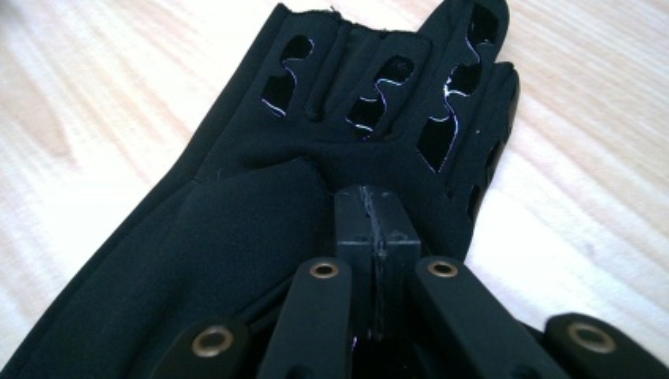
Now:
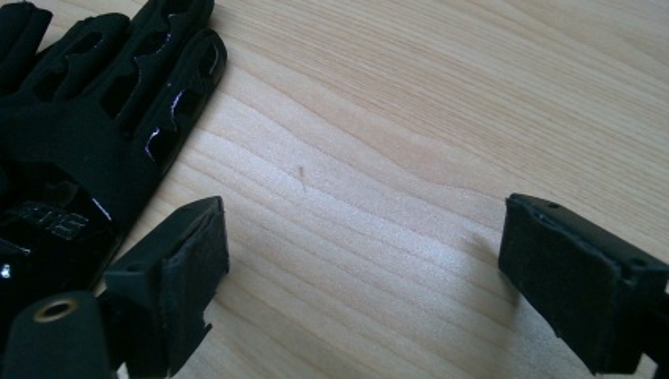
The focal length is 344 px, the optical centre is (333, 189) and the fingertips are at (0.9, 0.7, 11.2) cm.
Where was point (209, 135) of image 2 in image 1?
[498, 192]
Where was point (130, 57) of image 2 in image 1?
[441, 94]
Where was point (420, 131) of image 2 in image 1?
out of view
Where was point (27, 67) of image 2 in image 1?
[327, 87]
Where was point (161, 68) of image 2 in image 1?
[474, 111]
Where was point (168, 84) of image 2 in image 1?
[476, 131]
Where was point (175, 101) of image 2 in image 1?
[487, 154]
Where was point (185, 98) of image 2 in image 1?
[493, 151]
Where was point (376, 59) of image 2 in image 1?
[658, 118]
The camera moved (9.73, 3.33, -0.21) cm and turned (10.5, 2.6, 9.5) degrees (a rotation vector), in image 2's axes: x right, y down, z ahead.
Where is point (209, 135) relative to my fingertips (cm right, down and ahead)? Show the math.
Same point in image 1: (498, 192)
Lens distortion: small
Corrected for the turn = (498, 192) rotated by (-10.5, -2.6, -9.5) degrees = (484, 229)
Parallax in x = 484 − 209 = 275 px
Pixels from centre = 484 − 333 = 151 px
Depth = (focal length × move right − pixels from centre × move ahead) ÷ parallax = (344 × 9.73 − 151 × (-0.21)) ÷ 275 = (3347.12 − (-31.71)) ÷ 275 = 3378.83 ÷ 275 = 12.3 cm
Right of the camera = (x − centre x) × depth ÷ focal length = (209 − 333) × 12.3 ÷ 344 = -4.4 cm
Down from the camera = (y − centre y) × depth ÷ focal length = (135 − 189) × 12.3 ÷ 344 = -1.9 cm
From the fingertips = (right, down, depth) − fingertips = (-4.4, -1.9, 12.3) − (0.9, 0.7, 11.2) = (-5.3, -2.6, 1.1) cm
Is that point where the fingertips would close? no
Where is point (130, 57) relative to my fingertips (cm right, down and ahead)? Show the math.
Same point in image 1: (441, 94)
Lens distortion: small
Corrected for the turn = (441, 94) rotated by (-10.5, -2.6, -9.5) degrees = (409, 145)
Parallax in x = 409 − 130 = 279 px
Pixels from centre = 409 − 333 = 76 px
Depth = (focal length × move right − pixels from centre × move ahead) ÷ parallax = (344 × 9.73 − 76 × (-0.21)) ÷ 279 = (3347.12 − (-15.96)) ÷ 279 = 3363.08 ÷ 279 = 12.1 cm
Right of the camera = (x − centre x) × depth ÷ focal length = (130 − 333) × 12.1 ÷ 344 = -7.1 cm
Down from the camera = (y − centre y) × depth ÷ focal length = (57 − 189) × 12.1 ÷ 344 = -4.6 cm
From the fingertips = (right, down, depth) − fingertips = (-7.1, -4.6, 12.1) − (0.9, 0.7, 11.2) = (-8.0, -5.3, 0.9) cm
Is that point where the fingertips would close? no
